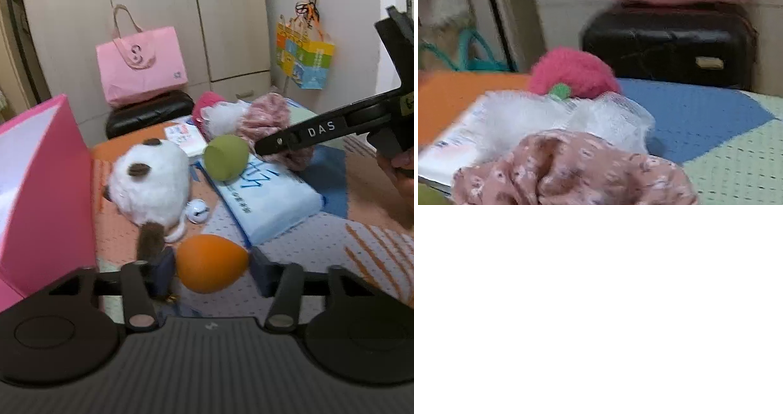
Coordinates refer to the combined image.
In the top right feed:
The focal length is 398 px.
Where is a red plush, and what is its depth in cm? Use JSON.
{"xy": [572, 75], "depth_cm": 21.8}
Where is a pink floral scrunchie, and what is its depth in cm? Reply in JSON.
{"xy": [572, 194], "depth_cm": 13.0}
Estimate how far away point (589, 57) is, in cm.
23.0
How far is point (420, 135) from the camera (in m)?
0.295
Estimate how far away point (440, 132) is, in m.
0.292
